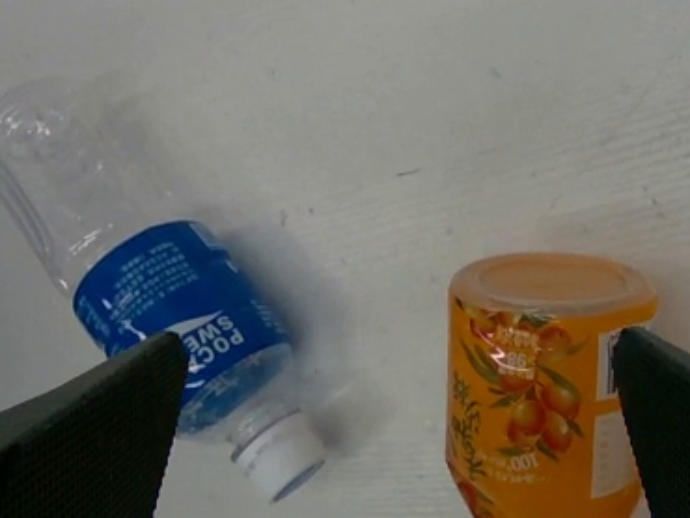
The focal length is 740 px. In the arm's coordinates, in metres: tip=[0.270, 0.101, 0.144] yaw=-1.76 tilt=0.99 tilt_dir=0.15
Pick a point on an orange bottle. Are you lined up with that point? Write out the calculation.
Orange bottle: pixel (538, 453)
Going straight down, the gripper lands at: (501, 313)
Offset right in the image ≈ 0.008 m
Offset up in the image ≈ -0.040 m
Image right, in the arm's axes = (cos(yaw), sin(yaw)) = (cos(-1.76), sin(-1.76)) = (-0.188, -0.982)
Image up, in the arm's axes = (-sin(yaw), cos(yaw)) = (0.982, -0.188)
Move = offset right × image right + offset up × image up = 0.008 × (-0.188, -0.982) + (-0.040) × (0.982, -0.188) = (-0.041, 0.000) m
Goal = tip + move = (0.270, 0.101) + (-0.041, 0.000) = (0.229, 0.101) m
Length of the move = √((-0.041)² + 0.000²) = 0.041 m
Lined up (within 0.02 m)? 0.041 ≥ 0.02, so no
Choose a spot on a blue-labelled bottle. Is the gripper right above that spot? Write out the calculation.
Blue-labelled bottle: pixel (140, 276)
Going straight down, the gripper lands at: (501, 313)
Offset right in the image ≈ -0.150 m
Offset up in the image ≈ 0.009 m
Image right, in the arm's axes = (cos(yaw), sin(yaw)) = (cos(-1.76), sin(-1.76)) = (-0.188, -0.982)
Image up, in the arm's axes = (-sin(yaw), cos(yaw)) = (0.982, -0.188)
Move = offset right × image right + offset up × image up = -0.150 × (-0.188, -0.982) + 0.009 × (0.982, -0.188) = (0.037, 0.146) m
Goal = tip + move = (0.270, 0.101) + (0.037, 0.146) = (0.307, 0.247) m
Length of the move = √(0.037² + 0.146²) = 0.151 m
Lined up (within 0.02 m)? 0.151 ≥ 0.02, so no
